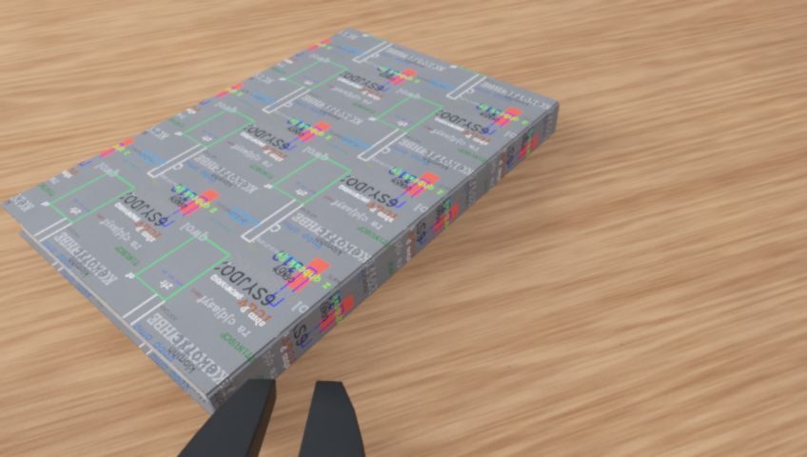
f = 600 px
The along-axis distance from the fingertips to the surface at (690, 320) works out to 1.4 in.
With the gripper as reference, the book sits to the left.
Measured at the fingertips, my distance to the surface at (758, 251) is 6.8 in.
